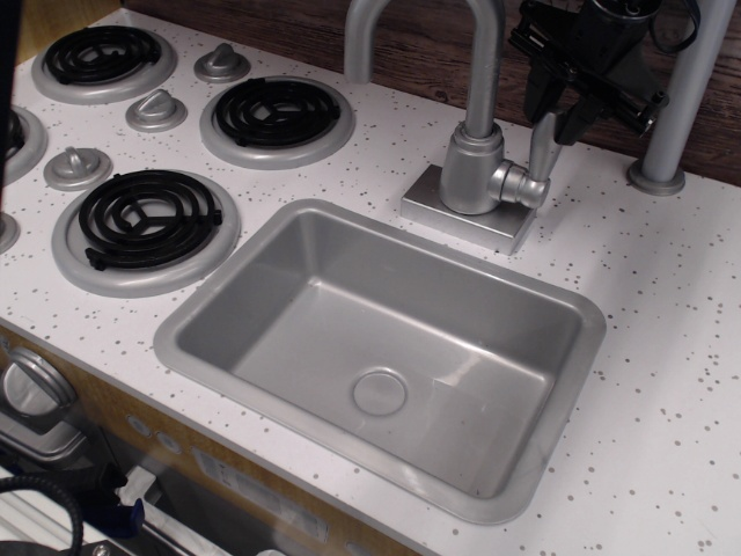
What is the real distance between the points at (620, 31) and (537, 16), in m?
0.060
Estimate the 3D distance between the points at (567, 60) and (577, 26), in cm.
3.9
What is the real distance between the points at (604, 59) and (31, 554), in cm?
36.4
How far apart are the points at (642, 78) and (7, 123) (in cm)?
35.9
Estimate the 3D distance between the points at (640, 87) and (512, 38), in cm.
8.6
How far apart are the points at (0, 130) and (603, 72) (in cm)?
34.5
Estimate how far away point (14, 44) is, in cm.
12.9
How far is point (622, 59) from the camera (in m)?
0.407
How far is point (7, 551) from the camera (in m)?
0.261
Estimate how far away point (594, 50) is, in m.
0.392
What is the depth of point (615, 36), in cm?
37.7
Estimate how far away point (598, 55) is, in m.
0.393
